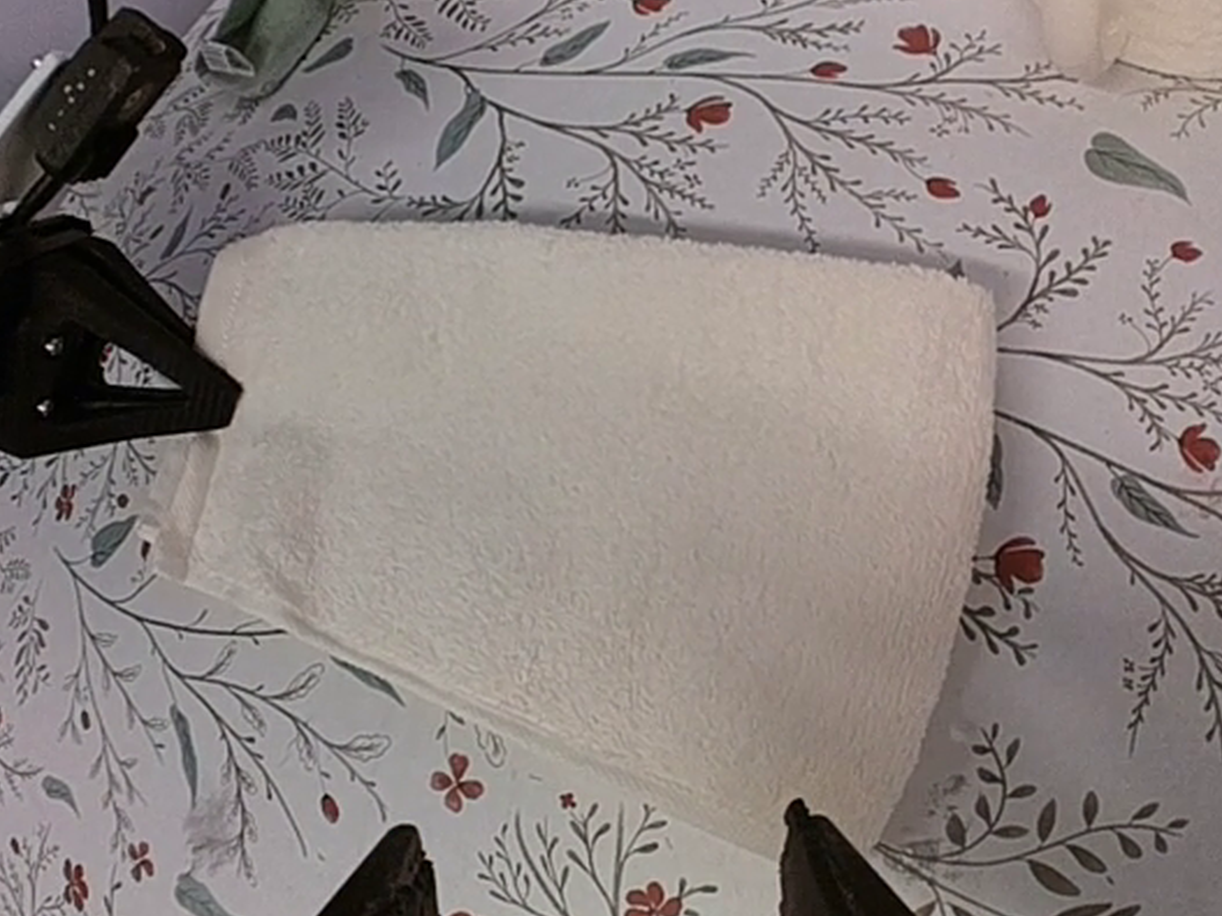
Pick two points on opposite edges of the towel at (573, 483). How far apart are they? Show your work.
True span ≈ 12.4 cm
Opposite edges: (512, 734), (633, 239)
Span in the image = √((633 − 512)² + (734 − 239)²) = 510 px
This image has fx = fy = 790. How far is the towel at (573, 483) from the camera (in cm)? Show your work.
Depth = focal length × true span / span in the image = 790 × 12.4 / 510 = 19.2 cm
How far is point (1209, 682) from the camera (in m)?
0.127
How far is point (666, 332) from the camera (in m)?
0.186
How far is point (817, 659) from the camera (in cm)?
15.3
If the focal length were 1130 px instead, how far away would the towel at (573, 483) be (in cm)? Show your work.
Depth = focal length × true span / span in the image = 1130 × 12.4 / 510 = 27.5 cm
